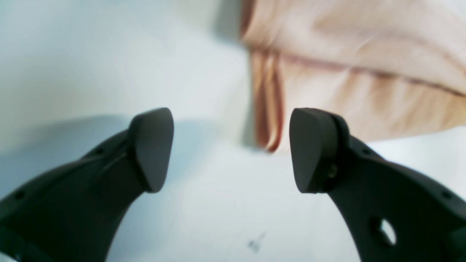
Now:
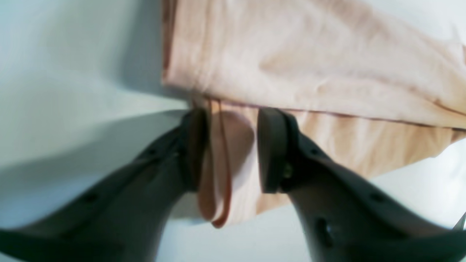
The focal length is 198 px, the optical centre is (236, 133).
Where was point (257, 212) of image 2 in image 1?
hidden
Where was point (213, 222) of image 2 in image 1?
[267, 148]
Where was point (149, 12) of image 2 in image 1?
out of view
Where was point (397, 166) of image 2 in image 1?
[429, 133]
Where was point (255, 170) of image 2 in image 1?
hidden
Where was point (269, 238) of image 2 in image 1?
hidden
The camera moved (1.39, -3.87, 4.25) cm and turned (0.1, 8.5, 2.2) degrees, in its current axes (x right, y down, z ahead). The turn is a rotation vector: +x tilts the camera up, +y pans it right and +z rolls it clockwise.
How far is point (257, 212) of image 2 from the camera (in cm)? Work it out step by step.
In image 1: hidden, so can't triangulate
Estimated depth ≈ 13.3 cm
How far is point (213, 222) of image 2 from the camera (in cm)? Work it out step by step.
In image 1: (267, 148)
Lens distortion: small
Corrected for the turn = (267, 148) rotated by (-0.1, -8.5, -2.2) degrees = (238, 148)
Disparity in y = 148 - 222 = -74 px
Pixels from centre = 148 - 133 = 15 px
Depth = (focal length * move down - pixels from centre * move ahead) / disparity = (198 * (-3.87) - 15 * 4.25) / (-74) = (-766.26 - 63.75) / (-74) = -830.01 / (-74) = 11.2 cm
